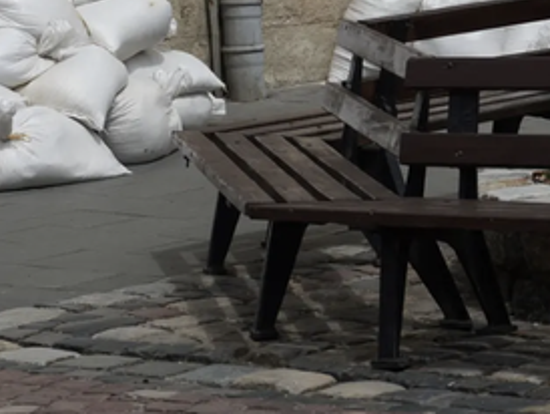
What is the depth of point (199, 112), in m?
9.211
